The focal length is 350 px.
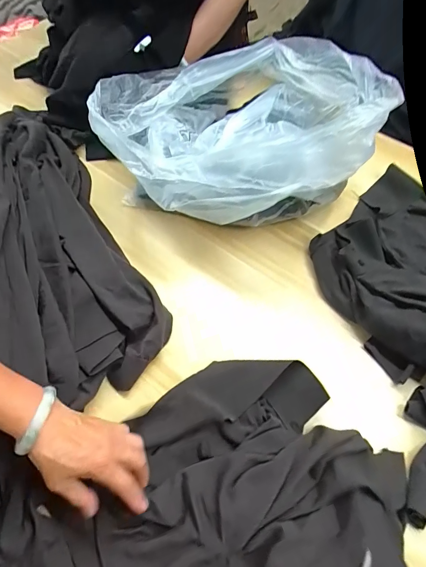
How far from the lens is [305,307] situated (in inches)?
22.68

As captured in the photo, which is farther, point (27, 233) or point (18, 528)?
point (27, 233)

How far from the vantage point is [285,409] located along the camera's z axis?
1.572 ft

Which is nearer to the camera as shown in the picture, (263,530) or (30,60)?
(263,530)

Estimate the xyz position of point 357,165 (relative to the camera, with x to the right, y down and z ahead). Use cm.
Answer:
(17.1, -14.0, 41.2)

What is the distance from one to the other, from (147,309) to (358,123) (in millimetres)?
370

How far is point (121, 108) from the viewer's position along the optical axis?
22.08 inches

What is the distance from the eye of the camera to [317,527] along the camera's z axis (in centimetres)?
39.6

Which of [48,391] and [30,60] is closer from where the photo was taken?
[48,391]

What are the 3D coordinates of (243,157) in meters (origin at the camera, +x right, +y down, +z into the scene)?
(0.040, -0.168, 0.462)

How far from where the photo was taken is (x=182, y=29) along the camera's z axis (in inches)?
26.59

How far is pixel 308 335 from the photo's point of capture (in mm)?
571

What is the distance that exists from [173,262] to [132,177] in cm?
22.0

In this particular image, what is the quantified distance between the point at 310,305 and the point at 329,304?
3.0 cm

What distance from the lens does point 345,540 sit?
1.262ft

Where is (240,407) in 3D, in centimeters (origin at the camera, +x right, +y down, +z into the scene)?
(3.8, 16.9, 47.1)

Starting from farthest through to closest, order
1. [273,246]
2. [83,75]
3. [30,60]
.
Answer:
1. [30,60]
2. [83,75]
3. [273,246]

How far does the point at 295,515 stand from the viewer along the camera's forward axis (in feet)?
1.33

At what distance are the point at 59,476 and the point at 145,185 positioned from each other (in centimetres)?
38.3

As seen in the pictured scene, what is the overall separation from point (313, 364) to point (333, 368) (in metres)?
0.03

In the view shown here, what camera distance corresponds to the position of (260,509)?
394mm

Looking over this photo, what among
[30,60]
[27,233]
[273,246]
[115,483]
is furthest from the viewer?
[30,60]

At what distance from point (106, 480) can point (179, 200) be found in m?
0.39
